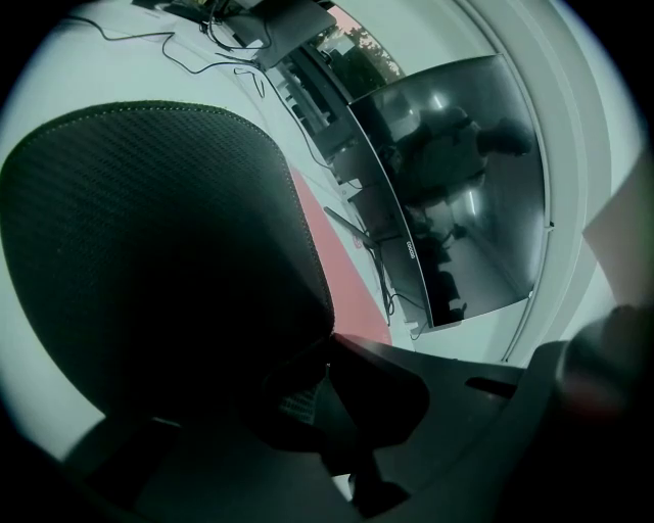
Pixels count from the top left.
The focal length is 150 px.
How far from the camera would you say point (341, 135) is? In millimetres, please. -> 334 mm.
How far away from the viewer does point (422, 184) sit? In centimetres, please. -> 24.5 cm.
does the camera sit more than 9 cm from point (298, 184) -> Yes.
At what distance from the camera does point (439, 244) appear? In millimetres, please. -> 294 mm.
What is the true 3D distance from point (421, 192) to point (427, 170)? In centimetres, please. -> 4.3 cm.
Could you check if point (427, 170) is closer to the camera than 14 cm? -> No.
